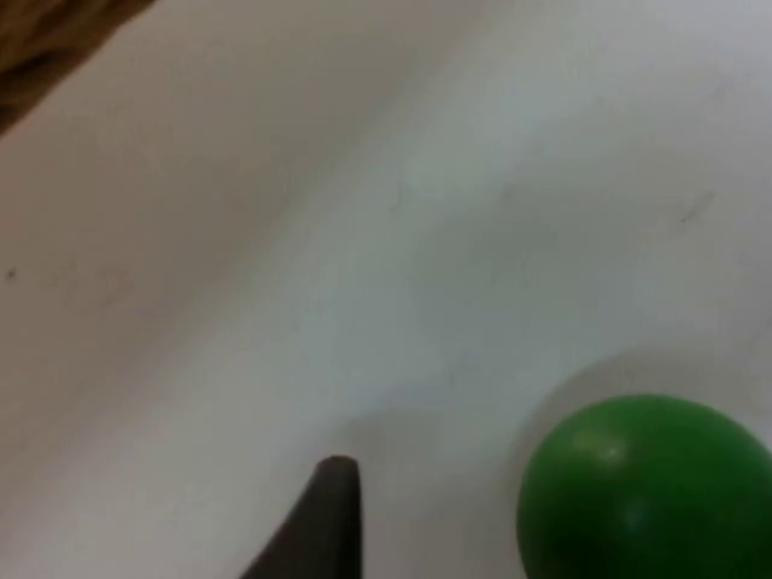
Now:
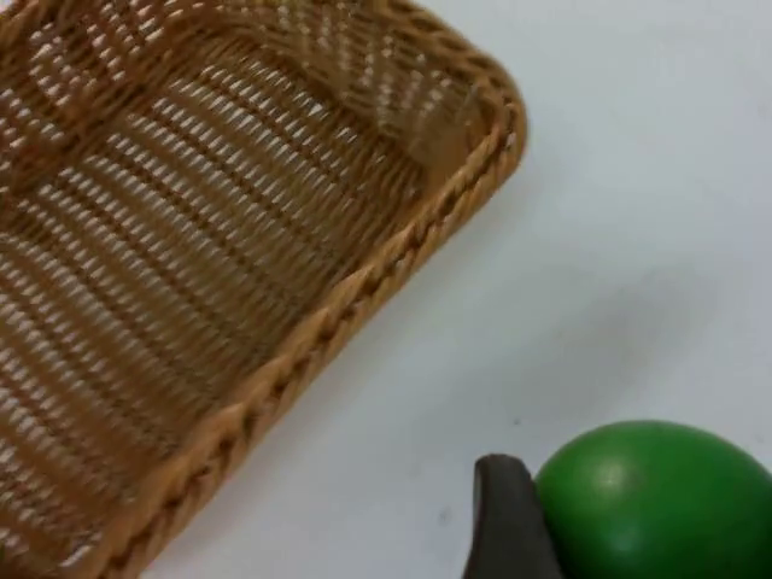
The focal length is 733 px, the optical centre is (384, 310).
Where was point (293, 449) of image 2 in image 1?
out of view
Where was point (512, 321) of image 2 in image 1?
[519, 199]
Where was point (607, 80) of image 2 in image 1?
out of view
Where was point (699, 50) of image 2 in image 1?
out of view
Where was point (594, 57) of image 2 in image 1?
out of view
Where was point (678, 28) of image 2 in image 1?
out of view
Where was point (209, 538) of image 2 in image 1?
out of view
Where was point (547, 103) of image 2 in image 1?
out of view
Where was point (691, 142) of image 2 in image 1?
out of view
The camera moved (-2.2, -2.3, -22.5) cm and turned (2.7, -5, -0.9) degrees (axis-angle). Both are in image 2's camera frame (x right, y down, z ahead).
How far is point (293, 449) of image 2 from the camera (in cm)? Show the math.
Same point in image 1: out of view, so can't triangulate
Depth by eye ≈ 37.5 cm
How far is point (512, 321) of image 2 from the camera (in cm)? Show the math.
Same point in image 1: (519, 199)
Lens distortion: small
Without the rotation = (519, 199) rotated by (-2.7, 5, 0.9) degrees = (587, 235)
Shift in y = 235 - 321 = -86 px
Pixels from centre = 235 - 310 = -75 px
Depth = (focal length × move down - pixels from centre × move ahead) / shift = (733 × (-2.3) - (-75) × (-22.5)) / (-86) = (-1685.9 - 1687.5) / (-86) = -3373.4 / (-86) = 39.2 cm
